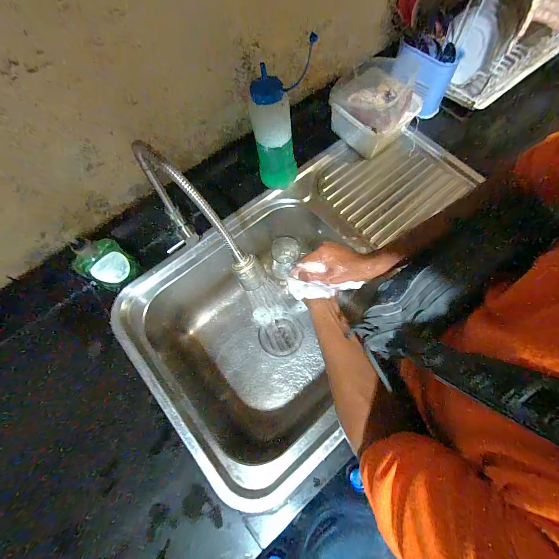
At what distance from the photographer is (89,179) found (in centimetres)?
48.7

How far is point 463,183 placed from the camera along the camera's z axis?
670 millimetres

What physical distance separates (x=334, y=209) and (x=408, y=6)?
0.506 meters

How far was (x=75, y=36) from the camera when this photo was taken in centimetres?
36.1

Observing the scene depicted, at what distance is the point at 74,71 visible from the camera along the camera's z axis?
38.2 centimetres

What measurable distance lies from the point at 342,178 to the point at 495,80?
0.482 m

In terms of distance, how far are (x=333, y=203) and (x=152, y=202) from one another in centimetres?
39.0

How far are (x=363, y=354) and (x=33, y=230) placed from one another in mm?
548

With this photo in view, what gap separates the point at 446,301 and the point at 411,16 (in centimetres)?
78.0

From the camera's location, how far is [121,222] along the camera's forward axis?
57.4cm

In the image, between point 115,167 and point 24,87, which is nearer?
point 24,87

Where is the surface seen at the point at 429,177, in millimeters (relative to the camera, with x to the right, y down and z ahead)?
(371, -248, 688)

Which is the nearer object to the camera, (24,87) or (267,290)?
(24,87)

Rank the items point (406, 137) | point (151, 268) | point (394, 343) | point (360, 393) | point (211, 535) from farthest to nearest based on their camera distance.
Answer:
point (406, 137)
point (151, 268)
point (211, 535)
point (360, 393)
point (394, 343)

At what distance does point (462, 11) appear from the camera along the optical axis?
2.270 ft

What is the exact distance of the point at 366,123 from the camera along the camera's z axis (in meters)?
0.653

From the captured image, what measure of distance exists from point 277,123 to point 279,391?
0.588m

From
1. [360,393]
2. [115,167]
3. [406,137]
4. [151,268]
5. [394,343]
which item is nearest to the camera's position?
[394,343]

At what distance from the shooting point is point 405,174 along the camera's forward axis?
69.8 cm

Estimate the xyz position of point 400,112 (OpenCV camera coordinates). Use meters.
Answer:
(0.268, -0.367, 0.631)

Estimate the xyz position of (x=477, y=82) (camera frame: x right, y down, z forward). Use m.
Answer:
(0.507, -0.499, 0.721)

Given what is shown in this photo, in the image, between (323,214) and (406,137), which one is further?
(406,137)

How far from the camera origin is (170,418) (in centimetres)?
50.0
